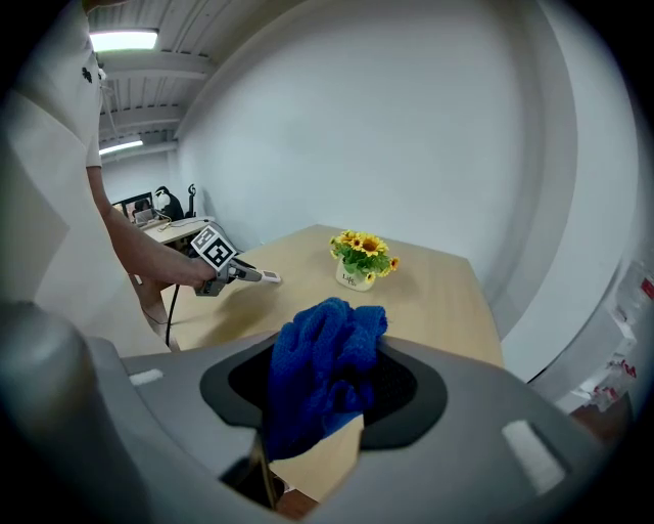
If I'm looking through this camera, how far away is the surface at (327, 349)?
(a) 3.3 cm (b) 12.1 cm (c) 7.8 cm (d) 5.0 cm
(c) 7.8 cm
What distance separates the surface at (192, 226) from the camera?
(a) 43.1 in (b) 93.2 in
(a) 43.1 in
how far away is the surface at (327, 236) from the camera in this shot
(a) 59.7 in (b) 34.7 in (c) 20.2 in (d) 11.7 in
(b) 34.7 in
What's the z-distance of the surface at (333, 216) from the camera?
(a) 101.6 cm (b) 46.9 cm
(a) 101.6 cm
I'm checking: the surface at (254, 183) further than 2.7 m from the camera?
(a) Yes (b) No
(b) No
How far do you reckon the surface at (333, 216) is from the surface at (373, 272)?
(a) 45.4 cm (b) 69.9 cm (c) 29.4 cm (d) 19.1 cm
(b) 69.9 cm
